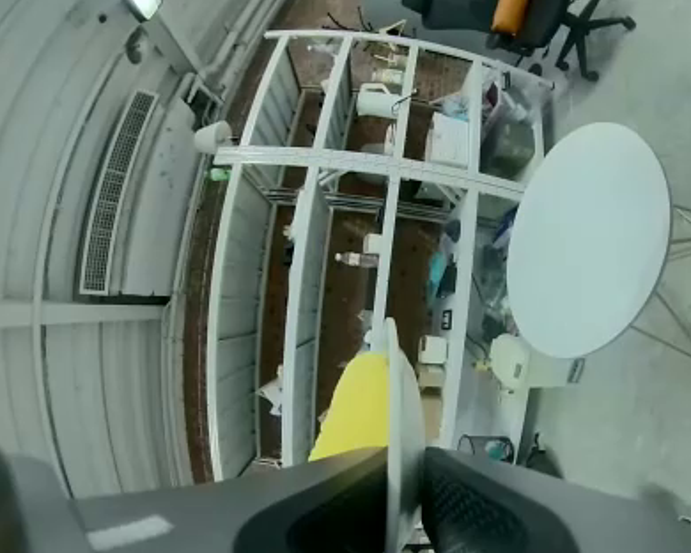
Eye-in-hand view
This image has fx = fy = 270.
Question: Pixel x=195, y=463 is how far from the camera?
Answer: about 75.7 in

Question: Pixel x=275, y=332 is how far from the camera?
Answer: about 76.7 in

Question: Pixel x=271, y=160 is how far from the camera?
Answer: about 55.5 in

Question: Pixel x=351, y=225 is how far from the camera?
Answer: about 77.8 in

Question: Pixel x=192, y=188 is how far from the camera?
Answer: about 79.6 in

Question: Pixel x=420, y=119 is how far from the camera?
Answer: about 78.8 in

